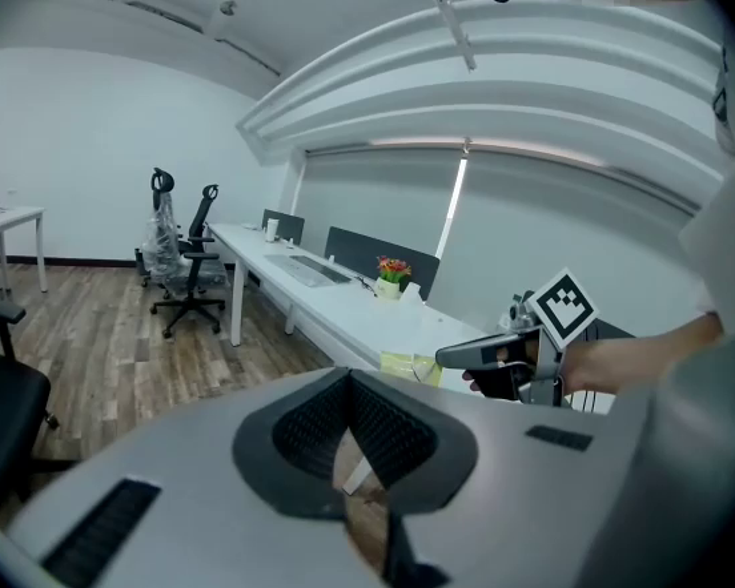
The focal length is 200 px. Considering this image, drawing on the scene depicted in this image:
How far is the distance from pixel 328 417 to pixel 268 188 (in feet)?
9.054

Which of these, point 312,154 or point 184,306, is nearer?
point 184,306

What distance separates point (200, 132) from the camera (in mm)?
1450

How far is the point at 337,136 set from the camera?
1.462 metres

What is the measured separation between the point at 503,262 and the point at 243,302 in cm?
227.9

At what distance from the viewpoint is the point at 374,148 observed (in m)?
1.418

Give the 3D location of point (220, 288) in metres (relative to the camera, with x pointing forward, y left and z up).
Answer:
(1.273, 1.089, 0.025)

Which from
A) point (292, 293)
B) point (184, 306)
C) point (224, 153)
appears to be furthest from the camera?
point (224, 153)

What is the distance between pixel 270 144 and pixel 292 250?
2.009m

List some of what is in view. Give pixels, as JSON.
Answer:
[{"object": "wrapper", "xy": [401, 363]}]

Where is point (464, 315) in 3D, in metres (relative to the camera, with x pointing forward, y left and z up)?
(1.177, -0.583, -0.139)

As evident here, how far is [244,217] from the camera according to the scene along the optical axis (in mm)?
2354

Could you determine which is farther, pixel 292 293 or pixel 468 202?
pixel 468 202

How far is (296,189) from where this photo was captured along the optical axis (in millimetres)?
2069

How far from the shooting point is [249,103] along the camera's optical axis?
1691mm

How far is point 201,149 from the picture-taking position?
1563 mm

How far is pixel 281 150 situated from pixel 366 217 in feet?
5.170

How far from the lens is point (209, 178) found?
5.897 ft
